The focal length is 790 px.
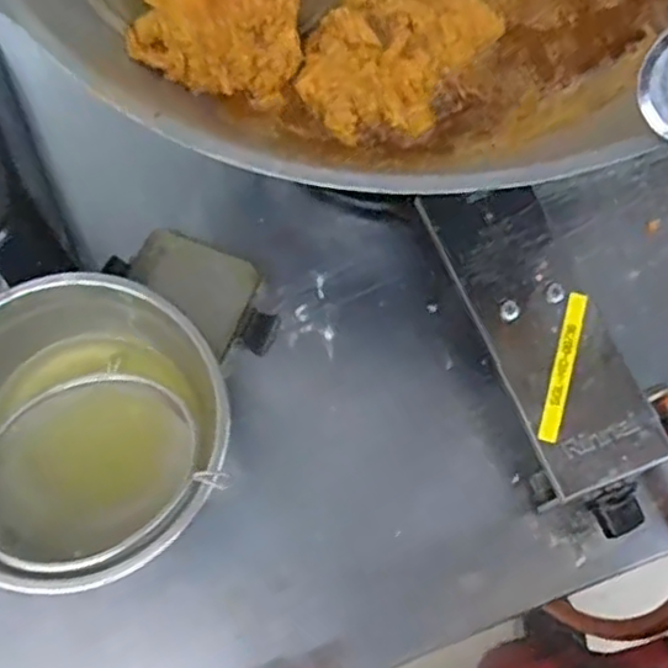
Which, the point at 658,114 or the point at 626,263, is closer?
the point at 658,114

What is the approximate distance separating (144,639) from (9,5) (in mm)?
437

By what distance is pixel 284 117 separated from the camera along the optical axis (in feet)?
1.53

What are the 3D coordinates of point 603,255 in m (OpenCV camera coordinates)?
(0.231, -0.067, 0.679)

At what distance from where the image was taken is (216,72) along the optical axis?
0.45 meters

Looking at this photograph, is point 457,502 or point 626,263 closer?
point 457,502

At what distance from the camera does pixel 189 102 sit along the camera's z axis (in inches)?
18.41

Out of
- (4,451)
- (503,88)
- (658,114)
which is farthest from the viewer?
(4,451)

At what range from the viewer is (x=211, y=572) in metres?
0.60

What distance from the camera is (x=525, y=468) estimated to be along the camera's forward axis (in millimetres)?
606

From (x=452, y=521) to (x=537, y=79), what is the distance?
0.33 meters

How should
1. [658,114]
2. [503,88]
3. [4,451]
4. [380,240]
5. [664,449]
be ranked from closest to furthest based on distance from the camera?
[658,114], [503,88], [664,449], [4,451], [380,240]

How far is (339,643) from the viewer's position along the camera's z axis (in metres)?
0.58

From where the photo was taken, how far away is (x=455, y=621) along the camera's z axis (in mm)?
585

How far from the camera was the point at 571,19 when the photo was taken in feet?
1.57

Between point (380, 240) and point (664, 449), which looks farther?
point (380, 240)

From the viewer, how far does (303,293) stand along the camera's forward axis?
2.151 ft

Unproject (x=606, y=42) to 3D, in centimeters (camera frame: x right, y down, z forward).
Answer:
(16.2, -17.3, 47.4)

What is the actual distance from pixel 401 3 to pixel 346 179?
18.0cm

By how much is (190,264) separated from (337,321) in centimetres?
13.1

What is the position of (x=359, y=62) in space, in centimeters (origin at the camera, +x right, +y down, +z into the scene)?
(1.5, -15.6, 46.2)

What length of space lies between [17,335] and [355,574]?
309 millimetres

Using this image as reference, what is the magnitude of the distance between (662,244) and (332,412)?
0.32 metres
